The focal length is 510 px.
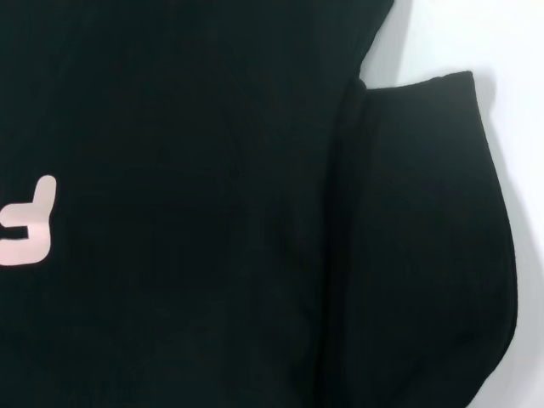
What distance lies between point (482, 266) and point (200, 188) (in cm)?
12.8

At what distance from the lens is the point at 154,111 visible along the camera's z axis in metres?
0.27

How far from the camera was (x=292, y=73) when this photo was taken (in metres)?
0.24

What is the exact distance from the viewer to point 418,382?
19.3cm

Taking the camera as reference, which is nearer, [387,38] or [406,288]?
[406,288]

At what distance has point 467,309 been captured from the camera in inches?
7.68

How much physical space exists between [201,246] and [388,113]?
10.2 centimetres

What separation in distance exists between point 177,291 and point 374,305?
0.09 metres

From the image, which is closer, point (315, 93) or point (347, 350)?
point (347, 350)

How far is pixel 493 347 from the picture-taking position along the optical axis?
18.9cm

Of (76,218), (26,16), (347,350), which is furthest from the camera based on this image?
(26,16)

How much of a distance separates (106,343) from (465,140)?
18.0cm

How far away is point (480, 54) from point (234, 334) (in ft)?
0.53

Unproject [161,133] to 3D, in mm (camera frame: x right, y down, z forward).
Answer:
(-58, -36, 260)

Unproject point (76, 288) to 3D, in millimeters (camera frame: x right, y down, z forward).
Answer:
(-96, 40, 249)

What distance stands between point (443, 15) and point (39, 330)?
0.24 metres

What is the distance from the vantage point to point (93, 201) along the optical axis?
26.0 centimetres

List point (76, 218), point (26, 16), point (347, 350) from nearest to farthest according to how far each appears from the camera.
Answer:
1. point (347, 350)
2. point (76, 218)
3. point (26, 16)

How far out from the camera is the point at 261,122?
0.796 ft

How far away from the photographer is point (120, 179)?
259 mm

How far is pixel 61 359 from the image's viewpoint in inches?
9.46

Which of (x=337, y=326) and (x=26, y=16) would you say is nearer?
(x=337, y=326)

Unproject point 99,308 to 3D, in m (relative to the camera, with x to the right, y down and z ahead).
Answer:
(-0.083, 0.048, 0.242)
